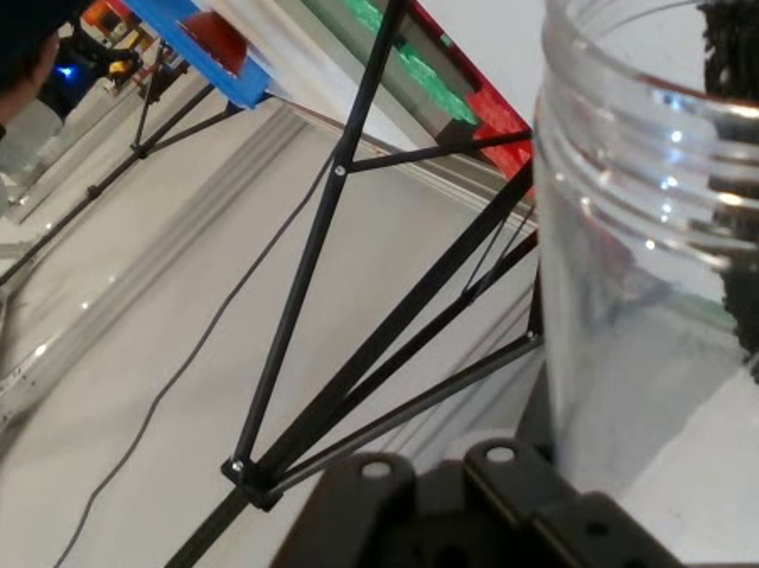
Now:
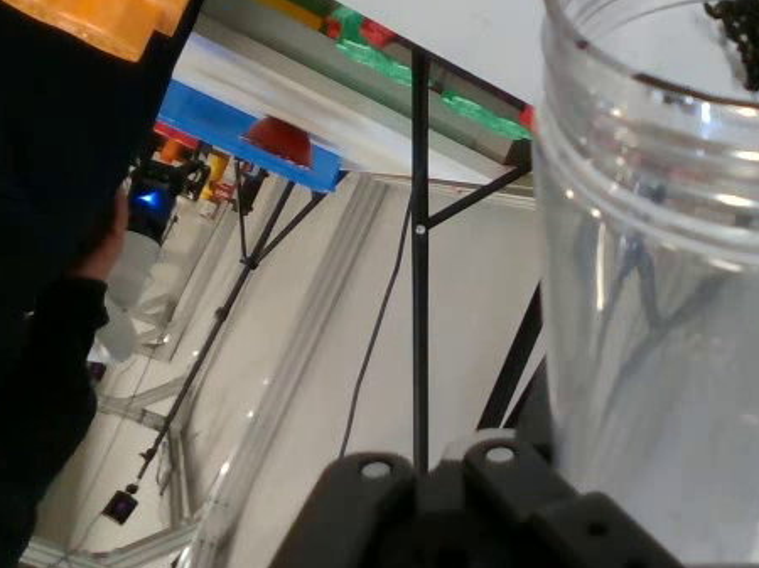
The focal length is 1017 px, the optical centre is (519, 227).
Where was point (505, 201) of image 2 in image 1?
[415, 174]
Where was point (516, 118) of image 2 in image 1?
[466, 97]
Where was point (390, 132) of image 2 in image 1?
[337, 69]
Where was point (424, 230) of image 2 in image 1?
[343, 172]
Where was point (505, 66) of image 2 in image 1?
[484, 37]
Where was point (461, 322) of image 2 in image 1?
[336, 279]
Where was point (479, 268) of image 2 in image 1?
[372, 233]
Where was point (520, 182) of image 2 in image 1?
[437, 161]
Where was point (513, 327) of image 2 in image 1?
[387, 300]
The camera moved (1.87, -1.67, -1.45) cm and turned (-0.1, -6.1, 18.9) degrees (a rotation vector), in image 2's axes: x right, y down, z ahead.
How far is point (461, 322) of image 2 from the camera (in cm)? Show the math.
In image 1: (336, 279)
Lens distortion: small
With the camera's turn undone = (336, 279) rotated by (0.1, 6.1, -18.9) degrees = (470, 315)
Parallax in x = 470 - 461 = 9 px, too small to triangulate
Depth ≈ 207.1 cm
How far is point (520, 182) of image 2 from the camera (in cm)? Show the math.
In image 1: (437, 161)
Lens distortion: small
With the camera's turn undone = (437, 161) rotated by (0.1, 6.1, -18.9) degrees = (526, 172)
Parallax in y = 172 - 182 = -10 px
Pixels from centre = 172 - 227 = -55 px
Depth = (focal length * move down - pixels from centre * move ahead) / parallax = (1017 * (-1.67) - (-55) * (-1.45)) / (-10) = (-1698.39 - 79.75) / (-10) = -1778.14 / (-10) = 177.8 cm
